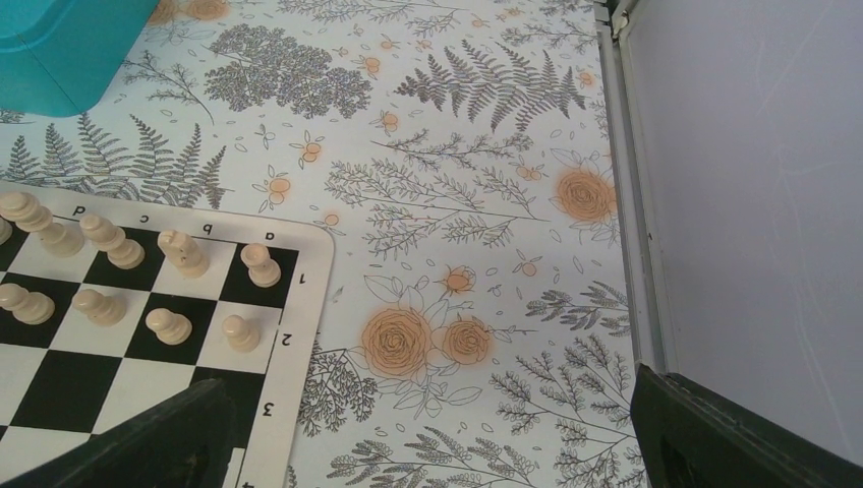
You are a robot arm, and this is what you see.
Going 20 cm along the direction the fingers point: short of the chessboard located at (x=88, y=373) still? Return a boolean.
false

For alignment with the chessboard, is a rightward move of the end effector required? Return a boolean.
false

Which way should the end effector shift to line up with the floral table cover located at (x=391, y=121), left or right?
left

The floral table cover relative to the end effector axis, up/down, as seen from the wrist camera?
1.8 cm up

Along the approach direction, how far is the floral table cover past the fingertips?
26.0 cm

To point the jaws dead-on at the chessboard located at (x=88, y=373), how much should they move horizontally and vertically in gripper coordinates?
18.2 cm left, 8.2 cm down

